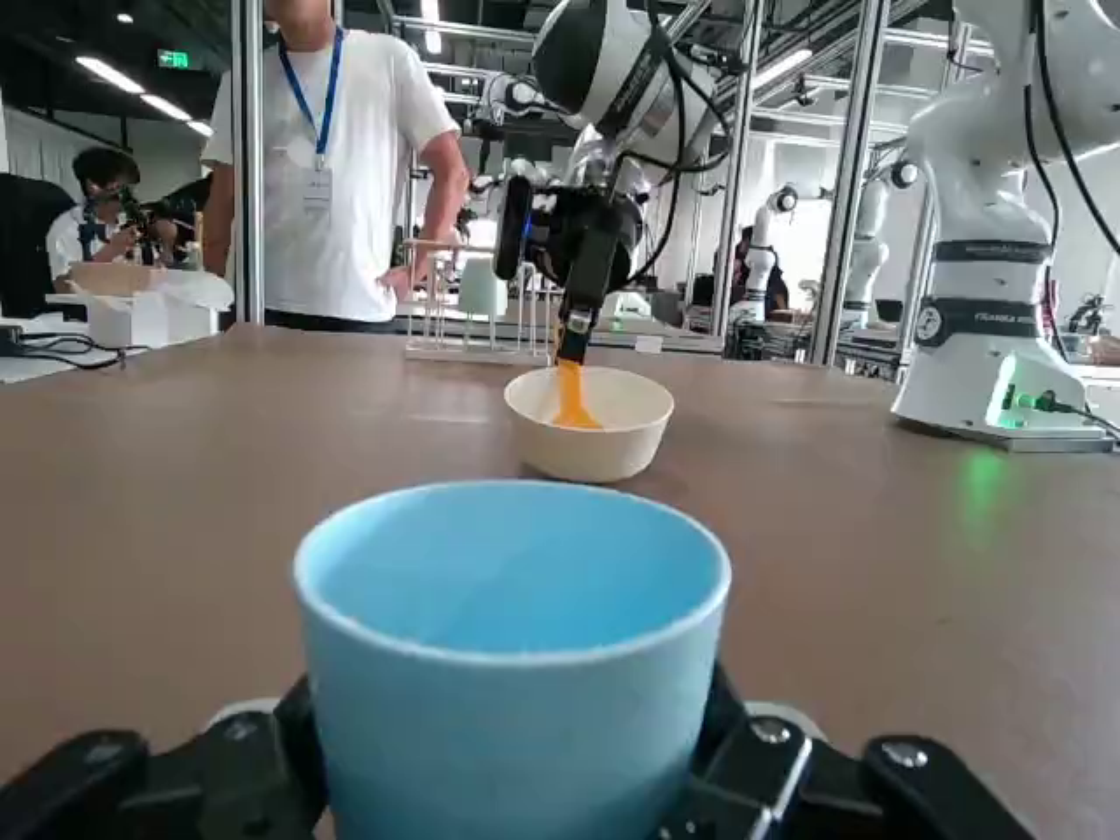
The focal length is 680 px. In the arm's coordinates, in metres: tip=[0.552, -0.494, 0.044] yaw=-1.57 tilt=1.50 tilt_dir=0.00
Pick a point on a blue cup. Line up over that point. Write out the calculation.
Blue cup: pixel (511, 637)
Going straight down, the gripper lands at: (527, 649)
Gap right in the image ≈ -0.003 m
Gap up in the image ≈ -0.006 m
Image right, in the arm's axes = (cos(yaw), sin(yaw)) = (cos(-1.57), sin(-1.57)) = (0.001, -1.000)
Image up, in the arm's axes = (-sin(yaw), cos(yaw)) = (1.000, 0.001)
Move = gap right × image right + gap up × image up = -0.003 × (0.001, -1.000) + (-0.006) × (1.000, 0.001) = (-0.006, 0.003) m
New position = tip + move = (0.552, -0.494) + (-0.006, 0.003) = (0.546, -0.491) m
Distance to move = √((-0.006)² + 0.003²) = 0.007 m
Lined up before the move (within 0.02 m)? 0.007 < 0.02, so yes
